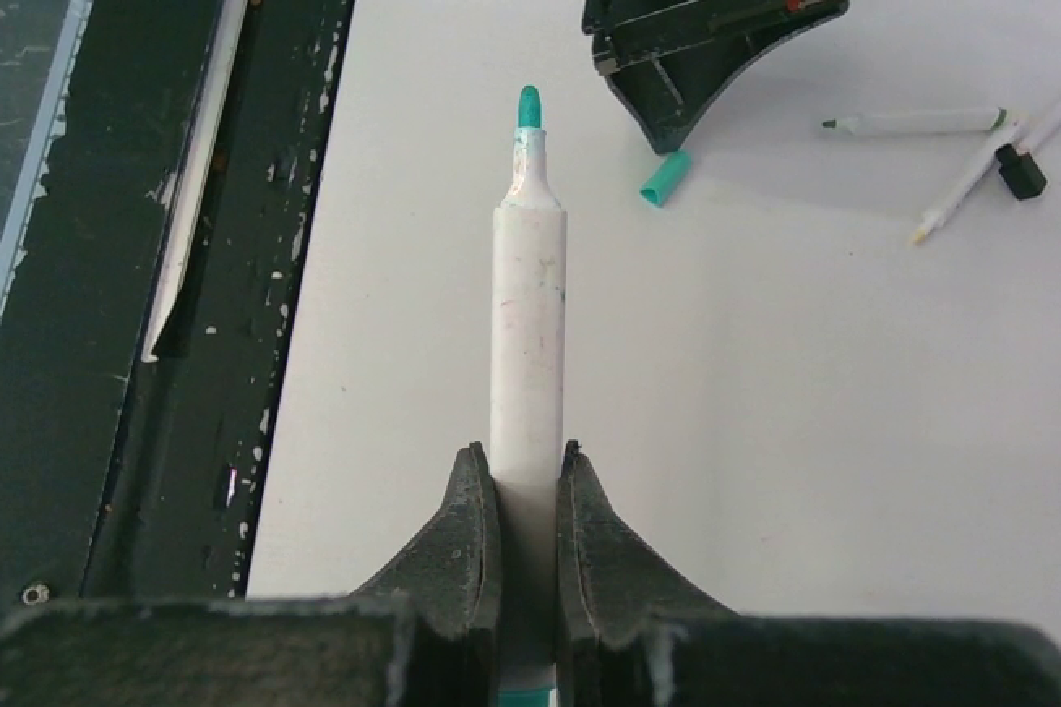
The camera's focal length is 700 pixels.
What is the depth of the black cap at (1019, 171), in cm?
38.5
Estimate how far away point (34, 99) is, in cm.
32.4
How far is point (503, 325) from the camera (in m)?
0.12
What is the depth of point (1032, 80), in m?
0.41
